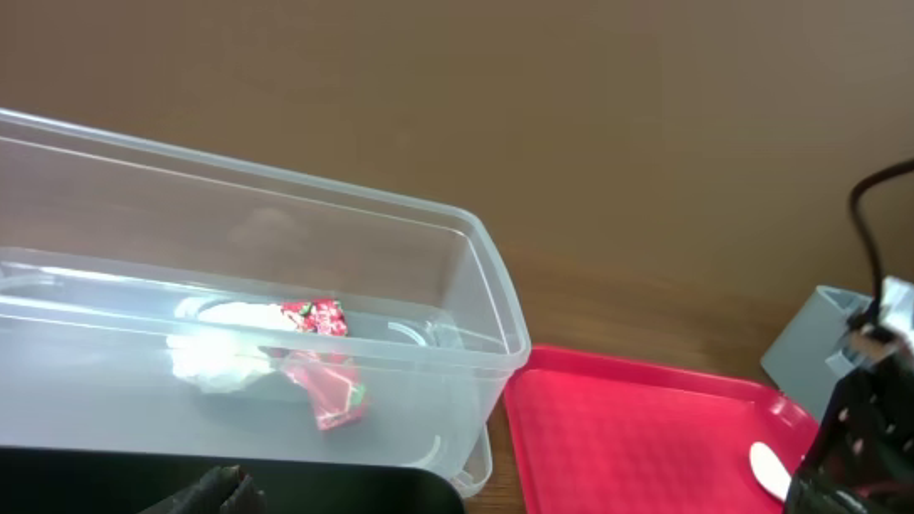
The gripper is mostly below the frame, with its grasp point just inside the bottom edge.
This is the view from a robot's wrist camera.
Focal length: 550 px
1. Teleop check — nudging the hand 6.2 cm forward, would it still be short of the black tray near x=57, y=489?
Yes.
2. For the black tray, what's the left/right correction for the gripper? Roughly is fine.
Left: 19 cm.
